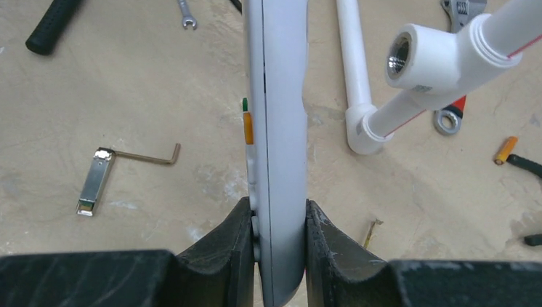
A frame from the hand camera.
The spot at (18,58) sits 31.0 centimetres from the camera.
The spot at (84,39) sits 32.8 centimetres from the camera.
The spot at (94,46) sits 32.7 centimetres from the camera.
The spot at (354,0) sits 37.1 centimetres from the camera.
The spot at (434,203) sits 33.0 centimetres from the camera.
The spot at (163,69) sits 33.1 centimetres from the camera.
